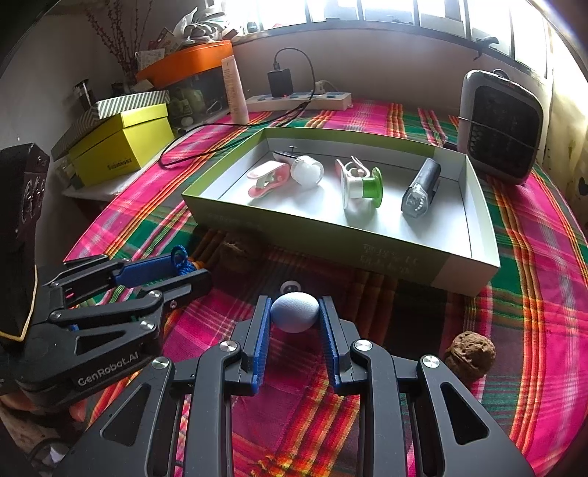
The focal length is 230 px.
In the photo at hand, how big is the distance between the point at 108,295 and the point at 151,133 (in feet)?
1.224

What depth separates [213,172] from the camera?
0.202 m

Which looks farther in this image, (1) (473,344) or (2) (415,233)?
(2) (415,233)

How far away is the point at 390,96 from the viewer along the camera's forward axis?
0.432 m

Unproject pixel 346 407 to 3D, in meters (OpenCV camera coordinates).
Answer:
(0.028, 0.083, 0.092)

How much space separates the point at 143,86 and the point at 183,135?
24.6 cm

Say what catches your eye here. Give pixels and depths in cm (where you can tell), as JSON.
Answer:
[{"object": "open green box", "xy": [312, 228], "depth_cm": 13.4}, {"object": "pale blue egg-shaped ball", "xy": [294, 314], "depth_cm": 10.8}, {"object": "cord", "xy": [180, 257]}, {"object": "yellow box", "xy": [121, 147], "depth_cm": 31.7}, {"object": "small heater", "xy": [500, 125]}]

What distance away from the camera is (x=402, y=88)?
1.323 feet

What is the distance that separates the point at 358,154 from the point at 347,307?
6.84 inches

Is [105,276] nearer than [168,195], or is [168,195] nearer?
[105,276]

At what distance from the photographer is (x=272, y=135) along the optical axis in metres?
0.255

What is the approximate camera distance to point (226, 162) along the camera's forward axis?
215 mm

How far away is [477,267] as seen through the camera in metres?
0.097

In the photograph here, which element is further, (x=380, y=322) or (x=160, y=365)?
(x=380, y=322)

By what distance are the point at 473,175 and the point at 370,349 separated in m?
0.181

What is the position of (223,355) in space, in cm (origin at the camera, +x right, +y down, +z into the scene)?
(-2.5, 4.0, 7.2)

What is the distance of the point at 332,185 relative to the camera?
0.683 ft

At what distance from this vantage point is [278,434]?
8.6cm
